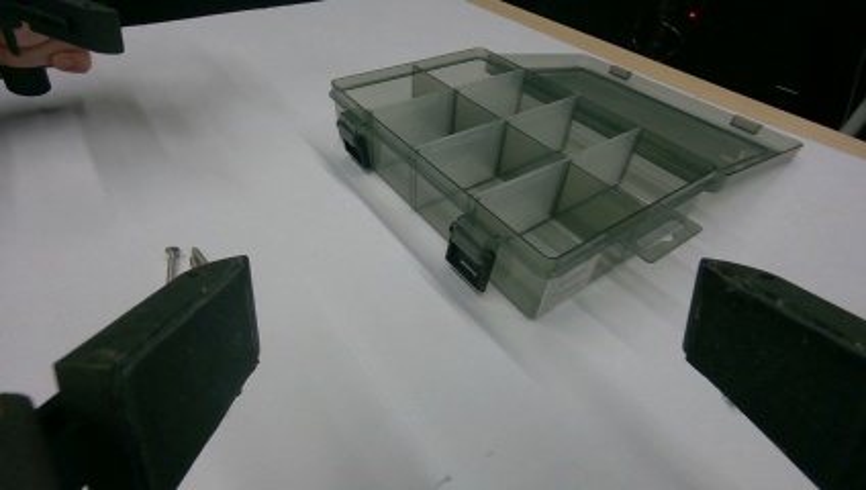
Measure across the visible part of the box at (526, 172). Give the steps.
Real size ≈ 21.8 cm
Endpoints: (331, 94), (689, 238)
Size in the image = √((689 − 331)² + (238 − 94)²) = 386 px
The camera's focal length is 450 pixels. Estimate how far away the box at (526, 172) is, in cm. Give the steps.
Depth = focal length × real size ÷ size in the image = 450 × 21.8 ÷ 386 = 25.4 cm
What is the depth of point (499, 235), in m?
0.19
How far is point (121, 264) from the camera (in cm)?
21.7
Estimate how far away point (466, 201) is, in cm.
20.2
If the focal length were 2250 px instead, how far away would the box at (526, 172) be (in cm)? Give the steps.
Depth = focal length × real size ÷ size in the image = 2250 × 21.8 ÷ 386 = 127.1 cm
